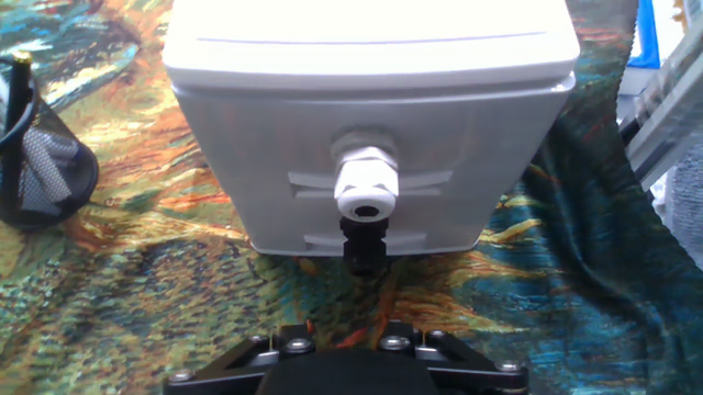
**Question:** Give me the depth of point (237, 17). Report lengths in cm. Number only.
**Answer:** 20.6

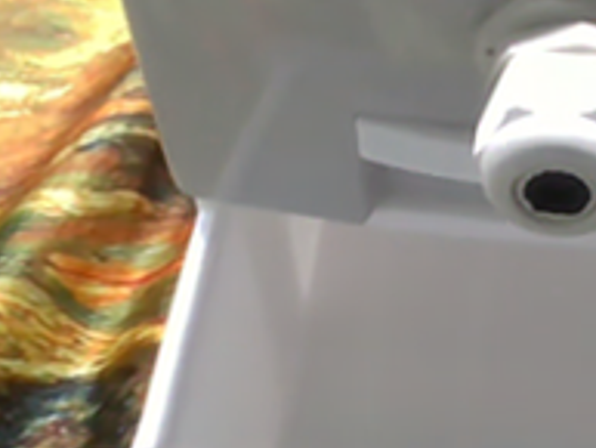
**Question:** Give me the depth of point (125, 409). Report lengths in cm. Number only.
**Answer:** 39.2

